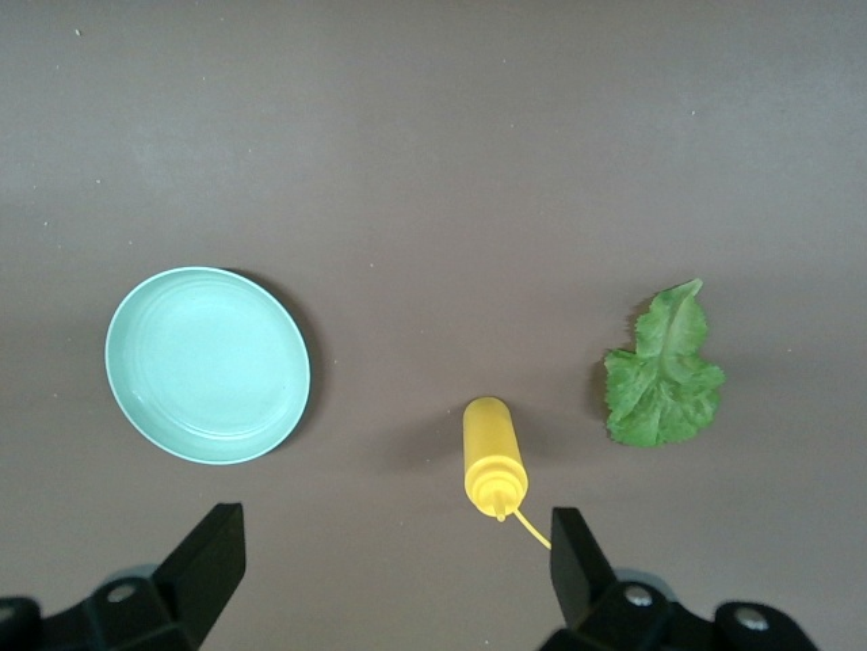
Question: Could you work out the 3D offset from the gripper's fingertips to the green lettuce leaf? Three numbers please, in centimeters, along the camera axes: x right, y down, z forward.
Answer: [22.8, -0.2, 34.4]

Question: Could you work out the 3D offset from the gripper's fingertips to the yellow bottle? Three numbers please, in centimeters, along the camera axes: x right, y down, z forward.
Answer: [5.3, 4.7, 21.4]

